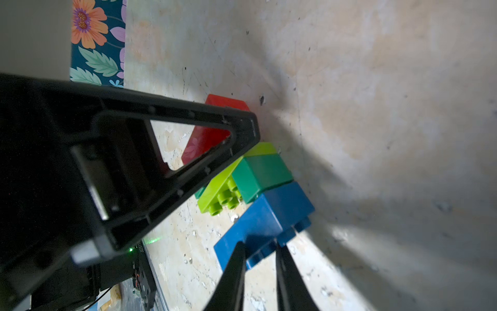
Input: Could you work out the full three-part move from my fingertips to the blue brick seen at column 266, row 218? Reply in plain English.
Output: The hand-frame displacement from the fingertips to the blue brick seen at column 266, row 218 is 0.4 cm to the right, 2.6 cm up and 0.3 cm back.
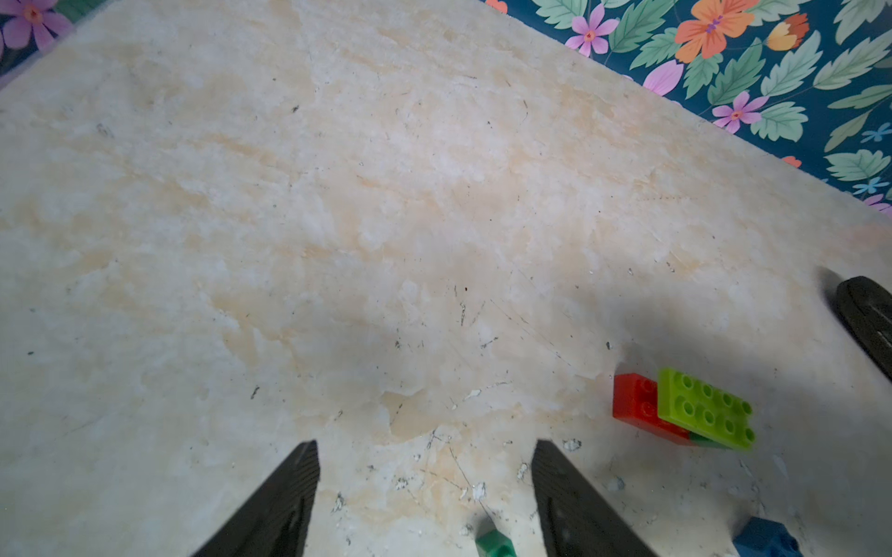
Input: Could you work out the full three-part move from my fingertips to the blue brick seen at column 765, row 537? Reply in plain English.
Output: The hand-frame displacement from the fingertips to the blue brick seen at column 765, row 537 is 24.0 cm to the right, 16.6 cm down and 5.8 cm forward.
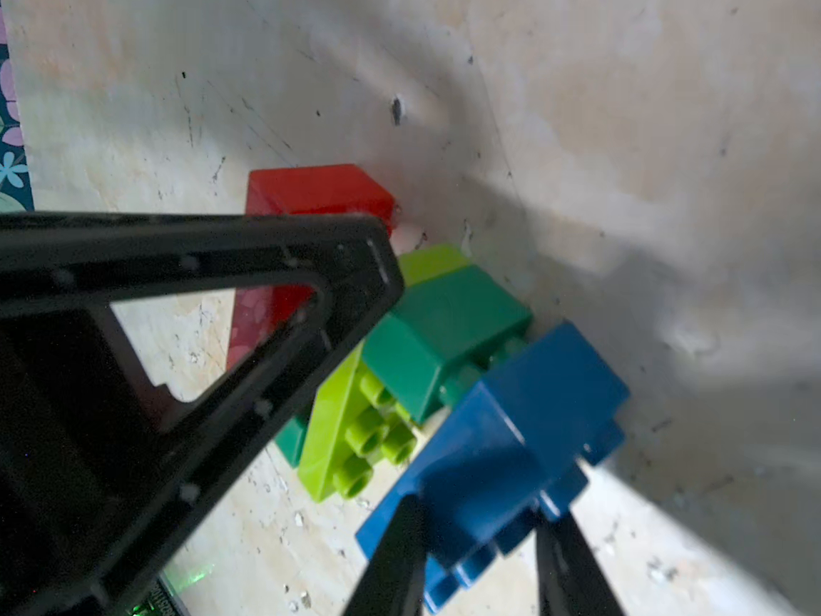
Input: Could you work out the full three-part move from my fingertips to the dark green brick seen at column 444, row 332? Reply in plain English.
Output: The hand-frame displacement from the fingertips to the dark green brick seen at column 444, row 332 is 0.6 cm to the left, 3.1 cm up and 1.5 cm forward.
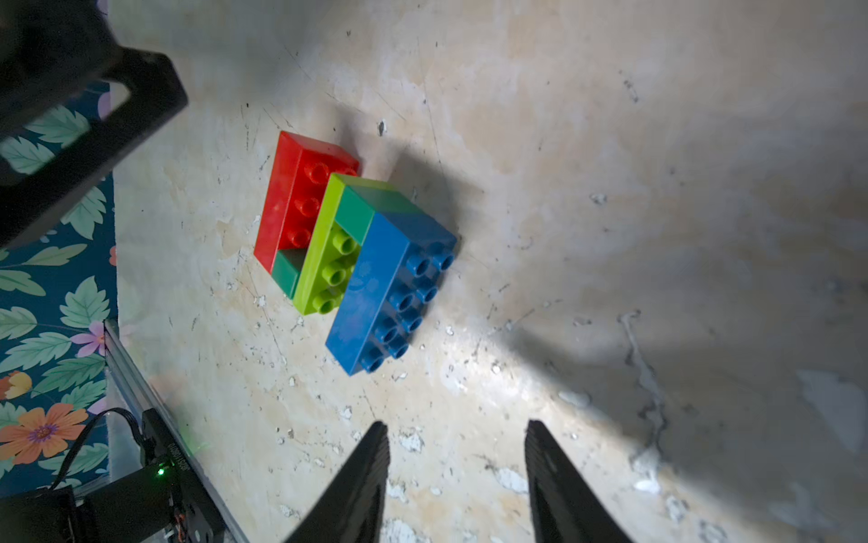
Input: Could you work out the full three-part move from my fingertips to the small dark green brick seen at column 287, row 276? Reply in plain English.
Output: The hand-frame displacement from the fingertips to the small dark green brick seen at column 287, row 276 is 7.8 cm to the left, 1.8 cm up and 6.4 cm forward.
